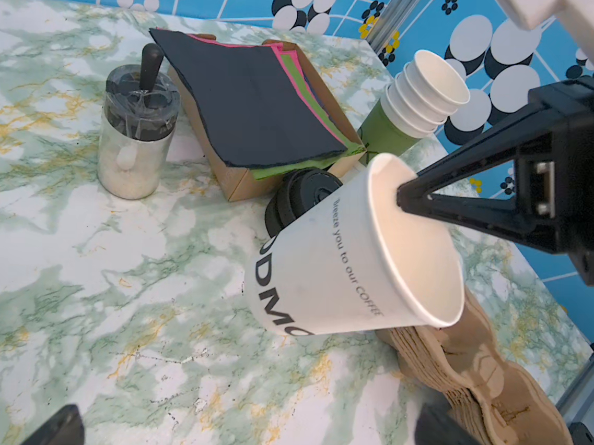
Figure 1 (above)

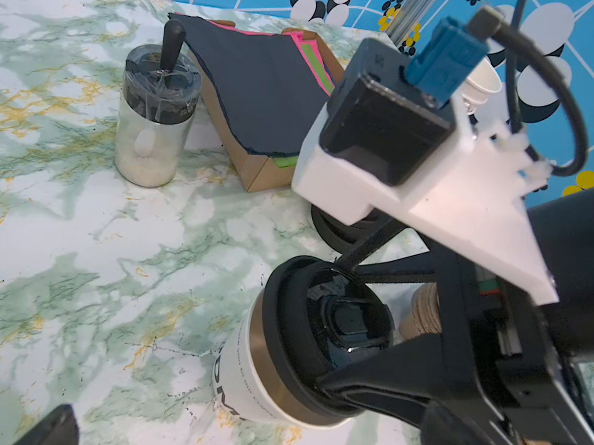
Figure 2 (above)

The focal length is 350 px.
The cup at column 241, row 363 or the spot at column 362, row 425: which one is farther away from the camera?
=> The spot at column 362, row 425.
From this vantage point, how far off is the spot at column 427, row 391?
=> Around 12.8 cm.
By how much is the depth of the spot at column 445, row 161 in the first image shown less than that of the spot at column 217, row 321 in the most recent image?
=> 10.0 cm.
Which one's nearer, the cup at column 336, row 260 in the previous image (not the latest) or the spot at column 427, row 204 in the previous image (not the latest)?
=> The cup at column 336, row 260 in the previous image (not the latest).
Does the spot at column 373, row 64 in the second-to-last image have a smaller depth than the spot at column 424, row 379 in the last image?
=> No.
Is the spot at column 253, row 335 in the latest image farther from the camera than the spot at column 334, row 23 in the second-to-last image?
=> No.
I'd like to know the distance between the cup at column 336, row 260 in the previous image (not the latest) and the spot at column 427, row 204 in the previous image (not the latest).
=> Around 7.5 cm.
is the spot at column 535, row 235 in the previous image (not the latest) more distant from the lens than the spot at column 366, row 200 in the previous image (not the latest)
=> Yes.
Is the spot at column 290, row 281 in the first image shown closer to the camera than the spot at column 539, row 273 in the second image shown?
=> No.
